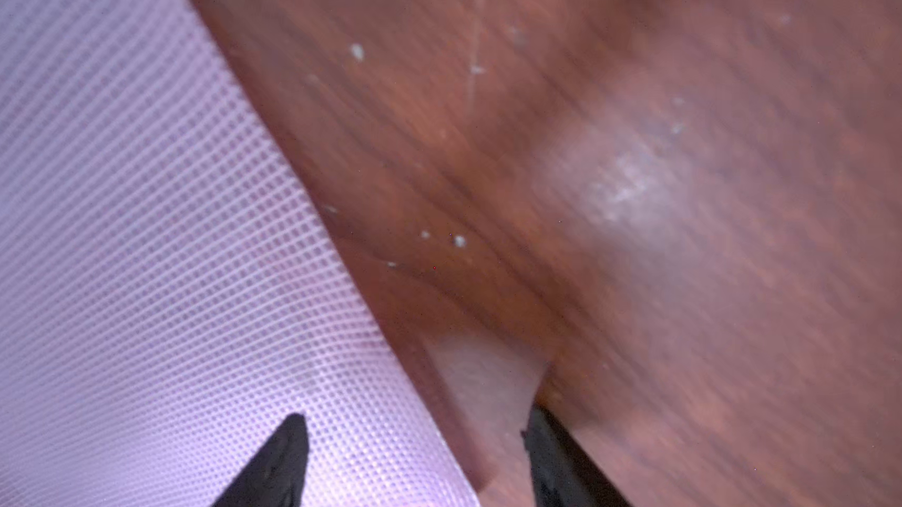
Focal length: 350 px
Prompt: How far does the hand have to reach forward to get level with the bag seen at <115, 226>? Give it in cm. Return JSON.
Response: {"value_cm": 1.8}

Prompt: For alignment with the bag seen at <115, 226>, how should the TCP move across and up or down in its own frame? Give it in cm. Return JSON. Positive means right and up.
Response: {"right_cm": -7.9, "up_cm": 4.6}

